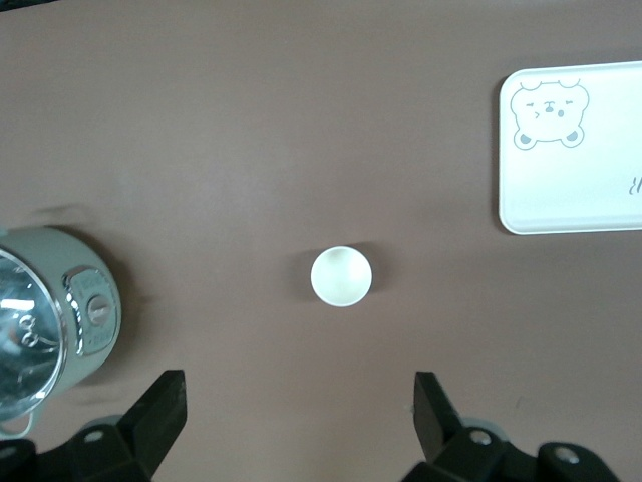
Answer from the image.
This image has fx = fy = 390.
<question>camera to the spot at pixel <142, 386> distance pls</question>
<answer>I'd say 0.627 meters.</answer>
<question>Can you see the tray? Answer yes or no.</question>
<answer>Yes</answer>
